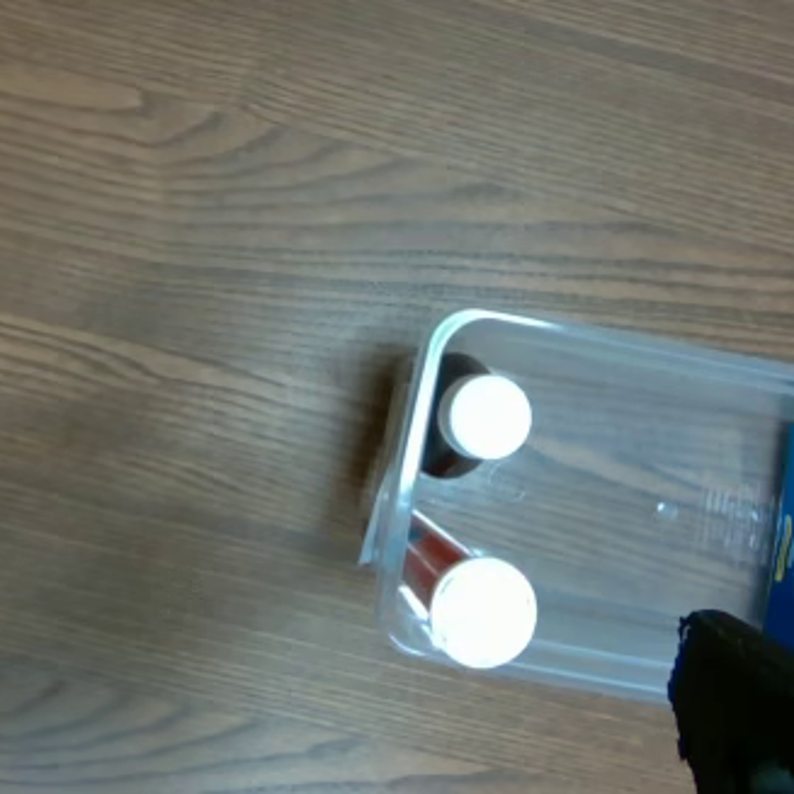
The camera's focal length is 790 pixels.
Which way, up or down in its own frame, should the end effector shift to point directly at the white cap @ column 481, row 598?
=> down
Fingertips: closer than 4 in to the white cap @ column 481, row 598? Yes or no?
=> no
